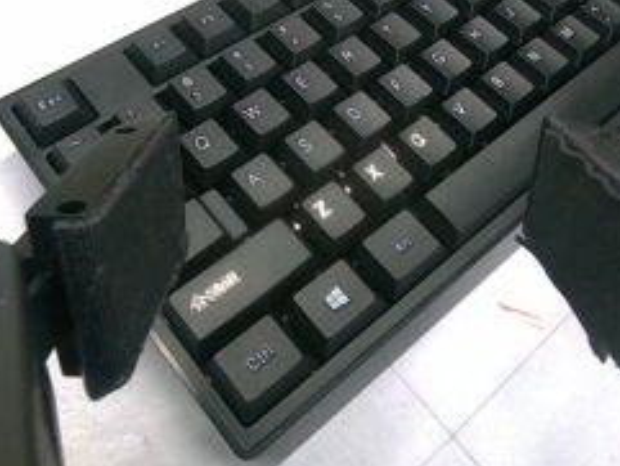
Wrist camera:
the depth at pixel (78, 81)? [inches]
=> I'd say 6.7 inches.
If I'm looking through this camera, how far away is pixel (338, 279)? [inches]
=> Roughly 5.7 inches.
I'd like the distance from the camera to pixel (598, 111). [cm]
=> 17.7 centimeters, roughly.
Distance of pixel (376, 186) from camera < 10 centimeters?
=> Nope.
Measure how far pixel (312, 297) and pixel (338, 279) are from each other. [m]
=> approx 0.008 meters
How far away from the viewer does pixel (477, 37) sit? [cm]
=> Somewhere near 18.4 centimeters.
